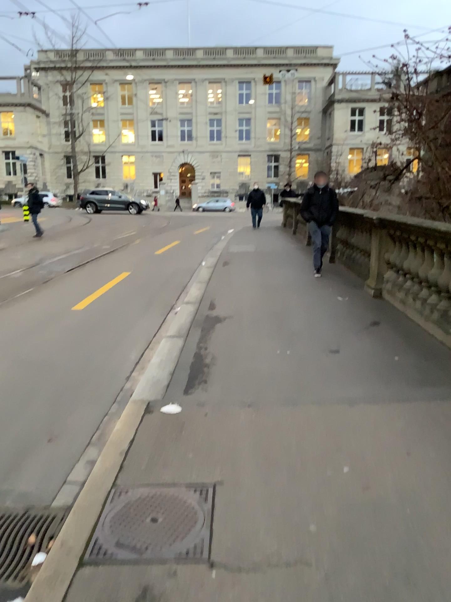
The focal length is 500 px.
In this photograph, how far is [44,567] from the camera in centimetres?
208

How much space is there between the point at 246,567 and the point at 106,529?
2.18 ft

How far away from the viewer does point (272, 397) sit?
361 centimetres

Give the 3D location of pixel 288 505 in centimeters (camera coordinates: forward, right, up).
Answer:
(235, 30, -100)

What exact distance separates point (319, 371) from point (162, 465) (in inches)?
69.4

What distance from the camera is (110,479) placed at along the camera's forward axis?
2580 millimetres

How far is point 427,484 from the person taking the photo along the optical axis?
2498 millimetres

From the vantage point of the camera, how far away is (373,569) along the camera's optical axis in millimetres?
1952

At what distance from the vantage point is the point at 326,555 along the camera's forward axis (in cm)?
203

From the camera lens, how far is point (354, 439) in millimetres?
2965

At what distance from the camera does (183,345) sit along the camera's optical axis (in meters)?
4.77

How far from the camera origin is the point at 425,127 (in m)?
4.33

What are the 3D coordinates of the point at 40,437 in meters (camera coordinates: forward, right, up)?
(3.27, -1.22, -0.94)

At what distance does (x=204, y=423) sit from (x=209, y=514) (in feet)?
3.12

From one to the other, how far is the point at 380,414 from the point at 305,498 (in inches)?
43.8

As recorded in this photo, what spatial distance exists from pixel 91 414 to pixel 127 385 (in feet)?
1.77

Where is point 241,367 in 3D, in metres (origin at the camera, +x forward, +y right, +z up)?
(4.21, 0.15, -0.61)
